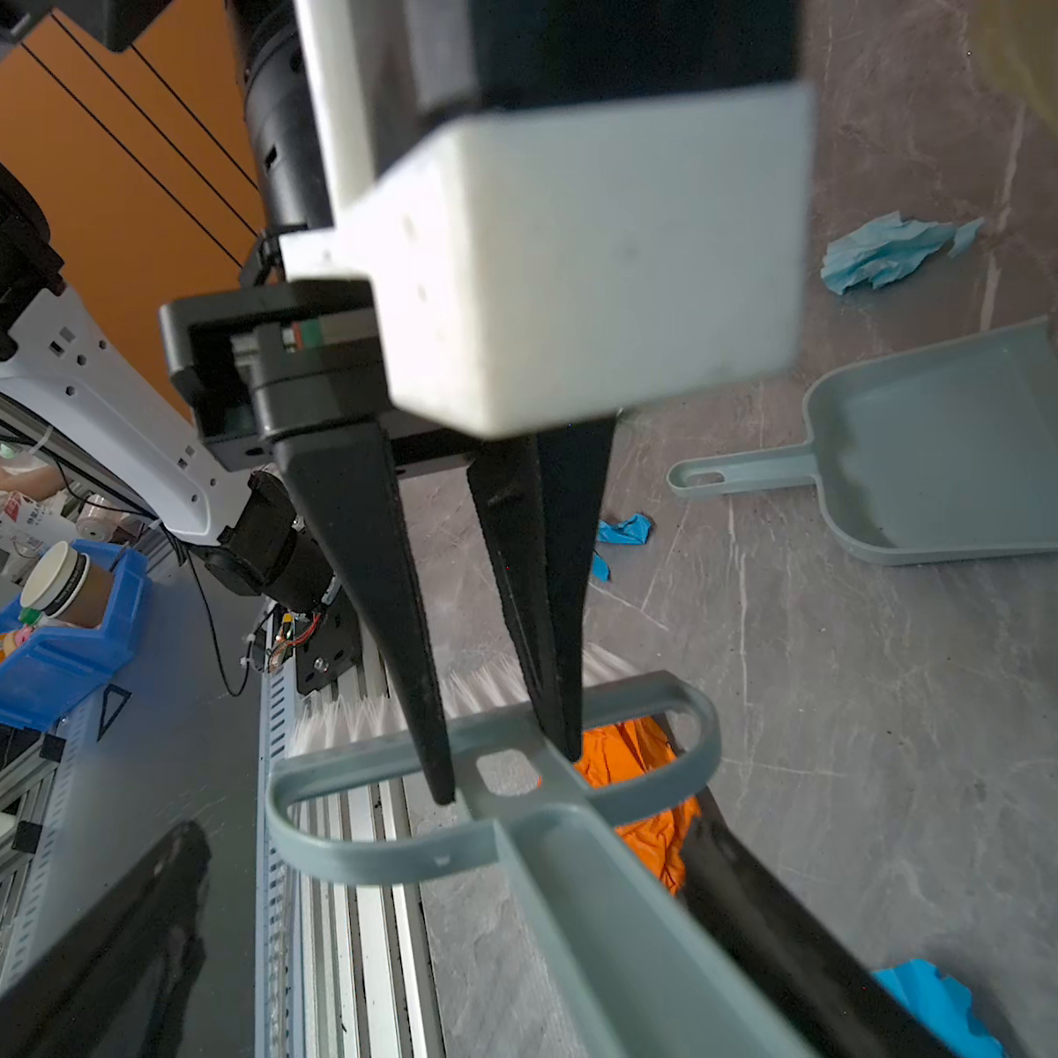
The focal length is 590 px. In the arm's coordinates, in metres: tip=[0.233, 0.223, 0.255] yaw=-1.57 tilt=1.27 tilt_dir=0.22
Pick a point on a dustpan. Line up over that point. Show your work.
Dustpan: at (954, 460)
Where the gripper would land: (482, 868)
Error right in the image ≈ 0.157 m
Error up in the image ≈ 0.195 m
Image right, in the arm's axes = (cos(yaw), sin(yaw)) = (cos(-1.57), sin(-1.57)) = (0.001, -1.000)
Image up, in the arm's axes = (-sin(yaw), cos(yaw)) = (1.000, 0.001)
Move = error right × image right + error up × image up = 0.157 × (0.001, -1.000) + 0.195 × (1.000, 0.001) = (0.195, -0.157) m
Goal = tip + move = (0.233, 0.223) + (0.195, -0.157) = (0.428, 0.066) m
Length of the move = √(0.195² + (-0.157)²) = 0.250 m
Lined up before moving (within 0.02 m)? 0.250 ≥ 0.02, so no
